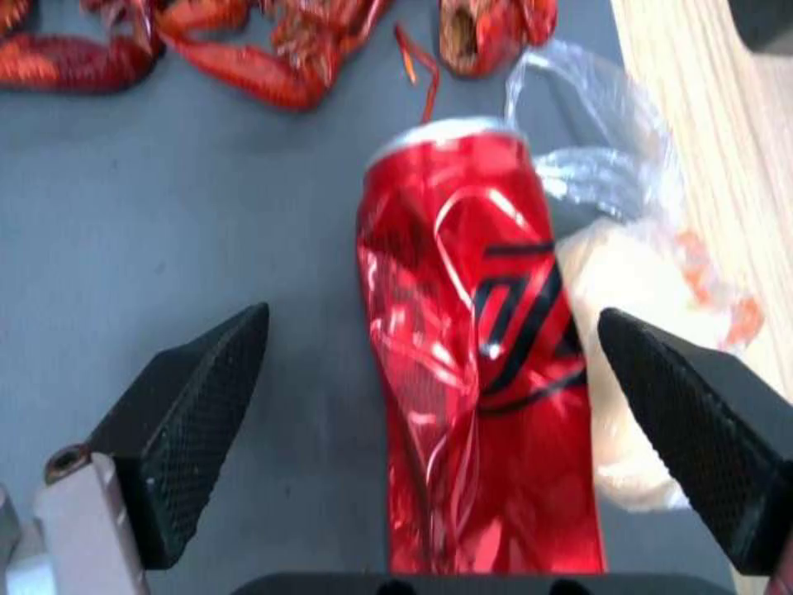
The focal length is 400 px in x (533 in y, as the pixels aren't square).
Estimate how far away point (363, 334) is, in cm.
14.6
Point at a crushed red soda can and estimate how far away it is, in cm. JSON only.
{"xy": [472, 329], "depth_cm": 11.1}
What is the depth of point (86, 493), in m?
0.061
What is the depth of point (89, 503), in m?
0.060
